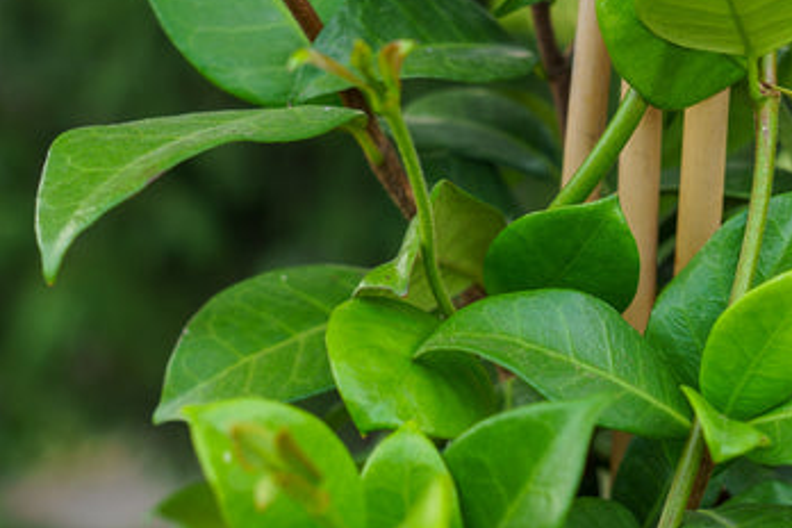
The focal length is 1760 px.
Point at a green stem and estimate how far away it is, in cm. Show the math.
Location: (604, 151)
Edges: (561, 208), (642, 96)
Span in pixels = √((642 − 561)² + (208 − 96)²) = 138 px
Physical span ≈ 3.0 cm
Distance = focal length × physical span ÷ span in pixels = 1760 × 3.0 ÷ 138 = 38.3 cm
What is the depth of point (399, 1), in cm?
42.4
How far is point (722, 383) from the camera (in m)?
0.361
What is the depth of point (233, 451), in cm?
31.0
